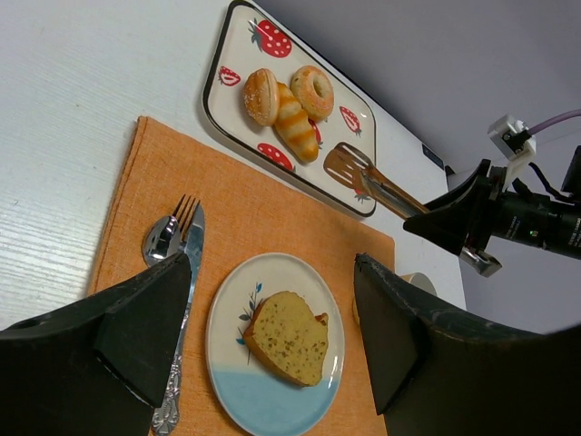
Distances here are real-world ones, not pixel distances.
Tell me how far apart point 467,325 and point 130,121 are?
39.5 centimetres

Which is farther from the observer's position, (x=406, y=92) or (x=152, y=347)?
(x=406, y=92)

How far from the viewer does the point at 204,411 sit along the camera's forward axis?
34.2cm

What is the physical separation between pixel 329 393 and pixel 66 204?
1.189ft

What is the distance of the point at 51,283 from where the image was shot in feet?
0.970

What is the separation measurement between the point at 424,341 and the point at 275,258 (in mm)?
376

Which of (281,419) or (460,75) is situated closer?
(281,419)

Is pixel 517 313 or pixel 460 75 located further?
pixel 517 313

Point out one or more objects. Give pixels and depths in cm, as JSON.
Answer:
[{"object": "slice", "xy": [289, 336], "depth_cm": 39.8}]

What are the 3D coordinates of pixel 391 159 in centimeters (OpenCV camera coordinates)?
(23.2, -13.3, 76.2)

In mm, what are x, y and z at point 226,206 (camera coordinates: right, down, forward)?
(-68, -18, 425)

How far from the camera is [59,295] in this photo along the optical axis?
0.297 metres

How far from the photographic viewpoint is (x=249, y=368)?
1.247 feet

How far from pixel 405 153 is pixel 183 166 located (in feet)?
1.914

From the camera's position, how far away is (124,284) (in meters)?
0.104

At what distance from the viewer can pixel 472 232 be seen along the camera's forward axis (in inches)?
16.60

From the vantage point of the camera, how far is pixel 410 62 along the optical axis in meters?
0.713

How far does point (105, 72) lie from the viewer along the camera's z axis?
382mm
